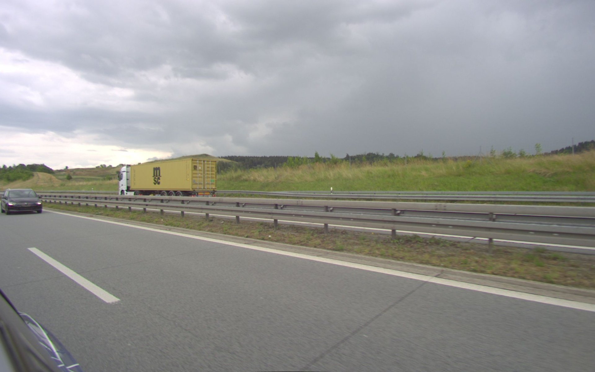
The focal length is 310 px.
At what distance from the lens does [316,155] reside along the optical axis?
44951 mm

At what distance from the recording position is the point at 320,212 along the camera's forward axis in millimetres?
8471

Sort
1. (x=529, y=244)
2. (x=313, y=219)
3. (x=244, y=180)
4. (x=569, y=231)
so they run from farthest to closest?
(x=244, y=180)
(x=313, y=219)
(x=529, y=244)
(x=569, y=231)

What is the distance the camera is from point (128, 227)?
12.3 m

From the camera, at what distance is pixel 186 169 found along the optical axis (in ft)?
83.6

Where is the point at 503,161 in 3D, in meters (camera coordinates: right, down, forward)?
(15.34, -1.64, 22.57)

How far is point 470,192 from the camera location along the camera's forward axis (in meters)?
19.7

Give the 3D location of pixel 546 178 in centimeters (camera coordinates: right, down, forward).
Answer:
(1573, -39, 1921)

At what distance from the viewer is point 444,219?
20.9ft

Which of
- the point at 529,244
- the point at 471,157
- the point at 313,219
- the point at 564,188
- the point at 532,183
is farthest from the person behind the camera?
the point at 471,157

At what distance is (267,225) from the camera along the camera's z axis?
10.5m

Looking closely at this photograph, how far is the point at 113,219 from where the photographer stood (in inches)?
634

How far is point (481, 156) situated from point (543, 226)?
69.1ft

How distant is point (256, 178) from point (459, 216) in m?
31.9

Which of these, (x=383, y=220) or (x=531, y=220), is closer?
(x=531, y=220)

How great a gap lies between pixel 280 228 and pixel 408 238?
3996 mm

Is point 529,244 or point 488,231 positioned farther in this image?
point 529,244

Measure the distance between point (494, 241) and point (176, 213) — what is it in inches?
564

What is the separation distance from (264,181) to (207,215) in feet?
72.7

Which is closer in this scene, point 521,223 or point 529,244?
point 521,223

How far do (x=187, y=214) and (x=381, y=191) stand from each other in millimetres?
15066

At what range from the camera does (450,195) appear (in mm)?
20279

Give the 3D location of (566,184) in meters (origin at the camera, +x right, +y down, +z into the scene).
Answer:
(16.25, -0.01, 18.39)
